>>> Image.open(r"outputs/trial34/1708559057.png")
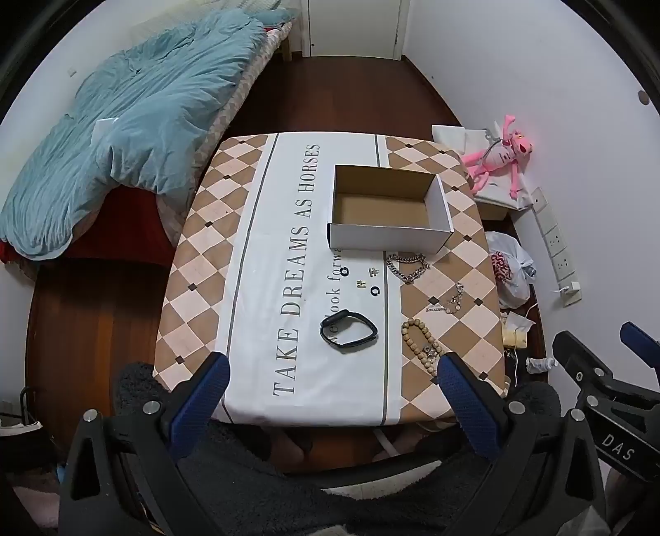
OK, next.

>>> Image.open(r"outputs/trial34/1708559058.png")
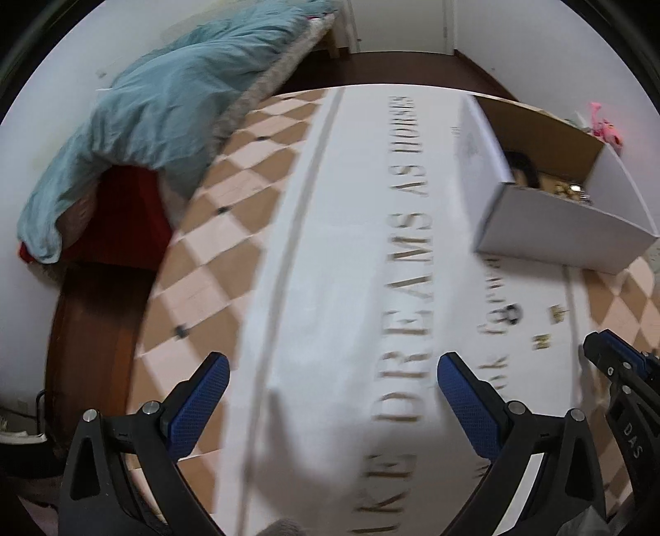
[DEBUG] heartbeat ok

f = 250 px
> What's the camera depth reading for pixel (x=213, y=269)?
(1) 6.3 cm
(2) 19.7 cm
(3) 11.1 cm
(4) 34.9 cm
(2)
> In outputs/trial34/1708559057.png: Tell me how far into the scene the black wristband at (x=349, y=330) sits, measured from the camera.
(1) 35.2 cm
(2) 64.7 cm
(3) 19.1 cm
(1)
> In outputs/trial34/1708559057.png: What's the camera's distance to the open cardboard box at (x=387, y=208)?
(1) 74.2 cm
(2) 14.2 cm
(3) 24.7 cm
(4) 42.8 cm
(4)
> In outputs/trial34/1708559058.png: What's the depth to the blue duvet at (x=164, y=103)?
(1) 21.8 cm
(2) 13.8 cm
(1)
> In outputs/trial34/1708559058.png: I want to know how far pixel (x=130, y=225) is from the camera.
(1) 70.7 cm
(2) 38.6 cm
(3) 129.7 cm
(2)
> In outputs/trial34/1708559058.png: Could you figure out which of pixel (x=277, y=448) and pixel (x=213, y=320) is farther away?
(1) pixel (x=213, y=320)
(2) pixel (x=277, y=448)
(1)
